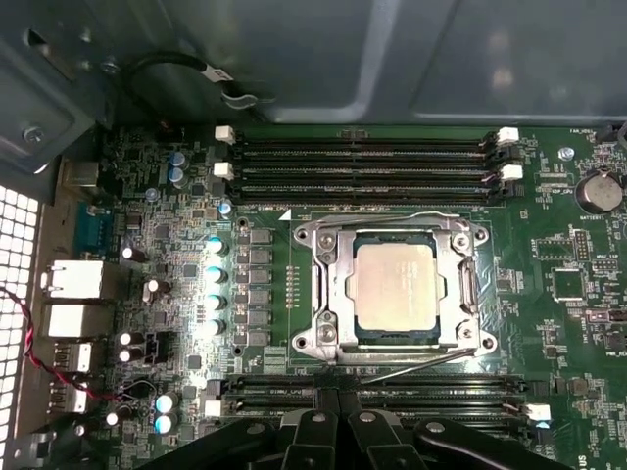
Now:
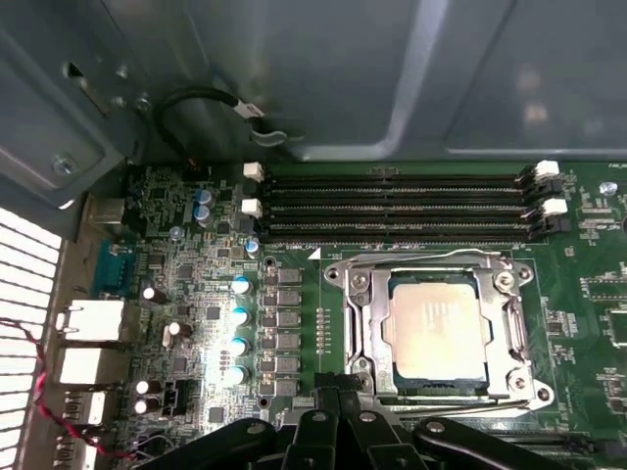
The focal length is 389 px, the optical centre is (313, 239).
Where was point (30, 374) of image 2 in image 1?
[19, 329]
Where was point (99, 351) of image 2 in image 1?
[83, 307]
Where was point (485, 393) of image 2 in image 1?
[436, 342]
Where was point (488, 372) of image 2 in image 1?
[440, 324]
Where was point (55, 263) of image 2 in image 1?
[34, 226]
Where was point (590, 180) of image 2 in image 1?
[550, 145]
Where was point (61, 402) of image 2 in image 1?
[50, 353]
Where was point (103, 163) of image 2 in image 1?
[73, 128]
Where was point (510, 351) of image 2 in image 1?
[462, 305]
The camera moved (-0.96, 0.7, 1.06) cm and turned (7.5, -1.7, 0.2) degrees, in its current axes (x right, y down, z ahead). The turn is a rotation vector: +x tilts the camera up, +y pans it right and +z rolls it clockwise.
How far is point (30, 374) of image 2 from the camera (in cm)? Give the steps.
In image 1: (19, 329)
Lens distortion: small
With the camera's turn undone = (19, 329) rotated by (-7.5, 1.7, -0.2) degrees = (26, 383)
Parallax in y = 383 − 374 = 9 px, too small to triangulate
Depth by eye ≈ 14.6 cm
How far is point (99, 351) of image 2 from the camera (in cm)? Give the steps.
In image 1: (83, 307)
Lens distortion: small
With the camera's turn undone = (83, 307) rotated by (-7.5, 1.7, -0.2) degrees = (92, 360)
Parallax in y = 360 − 351 = 9 px, too small to triangulate
Depth by eye ≈ 15.8 cm
